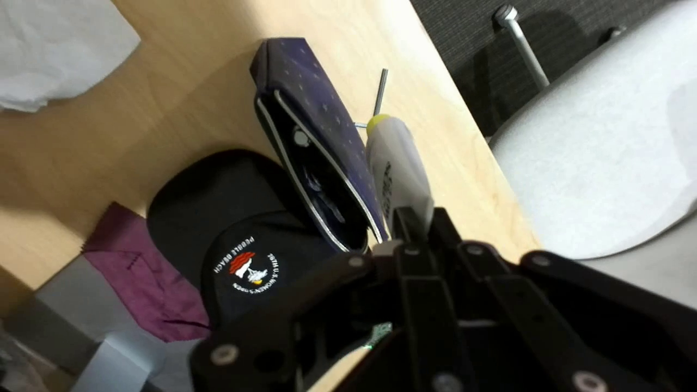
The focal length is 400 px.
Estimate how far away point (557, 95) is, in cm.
71.5
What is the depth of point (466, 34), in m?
1.09
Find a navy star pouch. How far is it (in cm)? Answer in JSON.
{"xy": [306, 121], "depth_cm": 26.8}
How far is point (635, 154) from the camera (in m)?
0.76
